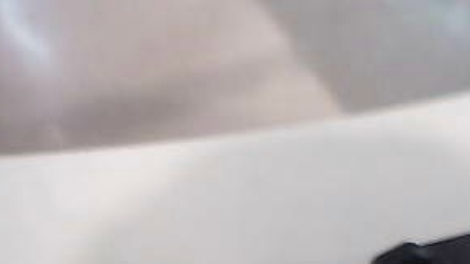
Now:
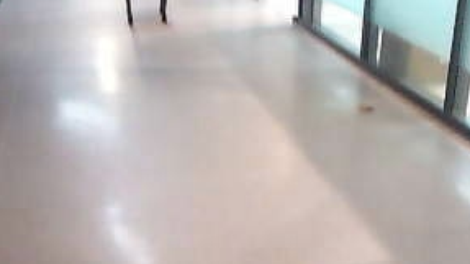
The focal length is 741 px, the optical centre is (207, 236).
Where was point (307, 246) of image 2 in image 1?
[203, 36]
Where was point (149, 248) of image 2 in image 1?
[34, 50]
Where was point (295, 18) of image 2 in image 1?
out of view
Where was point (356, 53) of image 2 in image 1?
out of view
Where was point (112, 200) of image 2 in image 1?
out of view
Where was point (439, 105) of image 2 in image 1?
out of view
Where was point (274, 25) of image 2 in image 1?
out of view
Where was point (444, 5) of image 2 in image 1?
out of view
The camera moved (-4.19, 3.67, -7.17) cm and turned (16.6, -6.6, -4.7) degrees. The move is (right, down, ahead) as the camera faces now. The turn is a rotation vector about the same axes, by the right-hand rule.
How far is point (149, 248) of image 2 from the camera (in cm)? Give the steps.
Same point in image 1: (34, 50)
Lens distortion: small
Corrected for the turn = (34, 50) rotated by (-16.6, 6.6, 4.7) degrees = (133, 260)
Shift in x = 133 - 149 = -16 px
Pixels from centre = 133 - 207 = -74 px
Depth = (focal length * move right - pixels from centre * move ahead) / shift = (741 * (-4.19) - (-74) * (-7.17)) / (-16) = (-3104.79 - 530.58) / (-16) = -3635.37 / (-16) = 227.2 cm
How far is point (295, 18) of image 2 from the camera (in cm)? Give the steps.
Same point in image 1: out of view, so can't triangulate
Depth by eye: about 539.0 cm
